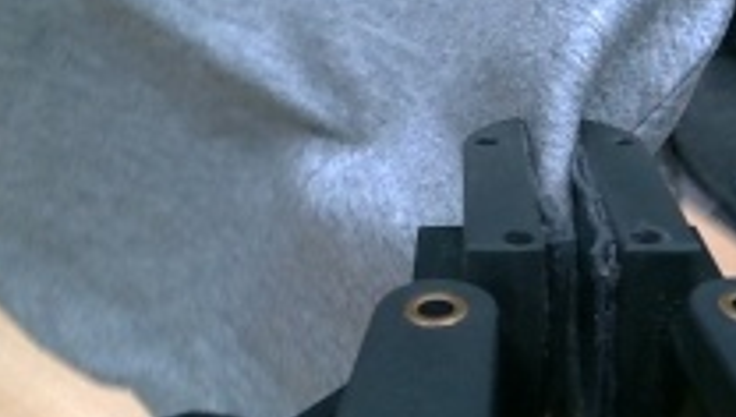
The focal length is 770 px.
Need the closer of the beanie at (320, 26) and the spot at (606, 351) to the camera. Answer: The spot at (606, 351).
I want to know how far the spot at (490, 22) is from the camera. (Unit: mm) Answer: 138 millimetres.
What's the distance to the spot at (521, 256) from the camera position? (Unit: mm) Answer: 77 millimetres.
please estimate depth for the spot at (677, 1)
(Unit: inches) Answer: 4.9 inches.
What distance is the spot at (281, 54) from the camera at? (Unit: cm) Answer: 17.5 centimetres.
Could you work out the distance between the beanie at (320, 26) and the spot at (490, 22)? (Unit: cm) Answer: 4.9 centimetres.
